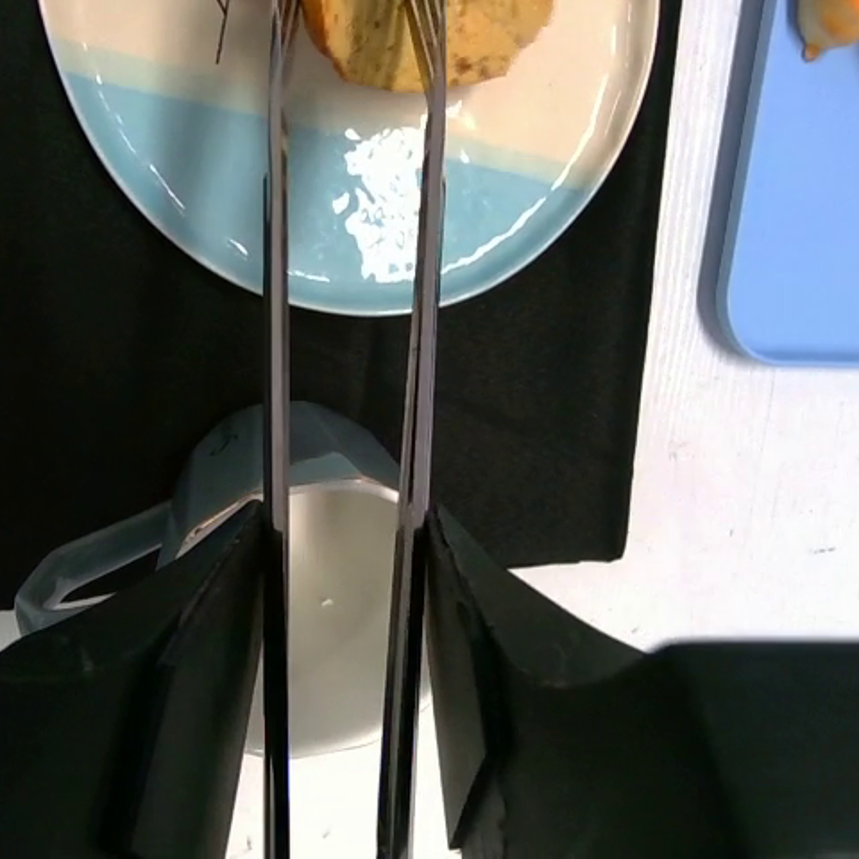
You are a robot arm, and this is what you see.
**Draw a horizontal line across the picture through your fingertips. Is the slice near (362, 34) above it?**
Yes.

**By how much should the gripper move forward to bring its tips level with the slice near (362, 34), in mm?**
149 millimetres.

